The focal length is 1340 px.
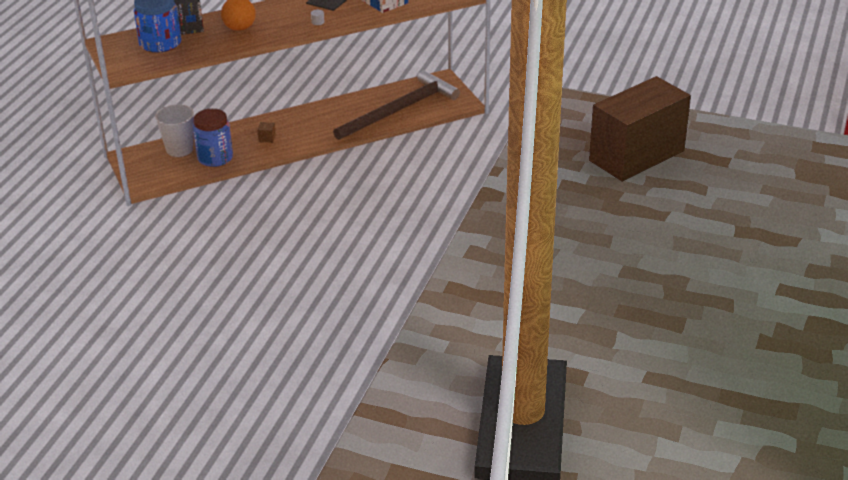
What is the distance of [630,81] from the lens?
300.4cm

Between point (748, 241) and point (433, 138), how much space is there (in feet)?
6.013

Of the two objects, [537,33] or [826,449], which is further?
[826,449]

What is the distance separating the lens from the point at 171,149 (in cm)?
275.9

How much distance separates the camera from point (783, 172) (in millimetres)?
1100

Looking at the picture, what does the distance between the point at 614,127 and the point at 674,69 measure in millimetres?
2035

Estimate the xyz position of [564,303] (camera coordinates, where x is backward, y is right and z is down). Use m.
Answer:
(-0.973, 0.102, 0.046)

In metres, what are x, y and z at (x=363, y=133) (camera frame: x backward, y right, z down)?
(-2.829, -0.128, -0.225)

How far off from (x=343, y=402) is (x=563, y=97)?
1.116m

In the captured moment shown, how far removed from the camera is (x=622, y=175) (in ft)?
3.573

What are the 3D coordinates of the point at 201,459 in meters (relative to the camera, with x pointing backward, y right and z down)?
(-2.114, -0.351, 0.347)

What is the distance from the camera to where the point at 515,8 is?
684 millimetres

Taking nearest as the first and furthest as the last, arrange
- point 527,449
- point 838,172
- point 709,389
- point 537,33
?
point 537,33
point 527,449
point 709,389
point 838,172

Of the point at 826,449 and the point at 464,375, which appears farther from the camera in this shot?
the point at 464,375

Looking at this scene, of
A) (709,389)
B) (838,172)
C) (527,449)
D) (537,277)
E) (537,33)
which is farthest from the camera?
(838,172)

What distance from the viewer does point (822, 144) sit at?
1132 mm

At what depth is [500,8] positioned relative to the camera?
3.288 m

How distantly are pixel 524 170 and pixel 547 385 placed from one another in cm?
27.4

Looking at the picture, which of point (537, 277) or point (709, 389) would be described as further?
point (709, 389)

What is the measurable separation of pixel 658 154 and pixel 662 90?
0.172 feet

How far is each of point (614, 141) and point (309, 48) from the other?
84.32 inches

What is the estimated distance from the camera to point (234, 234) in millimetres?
2579

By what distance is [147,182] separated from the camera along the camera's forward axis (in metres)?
2.699
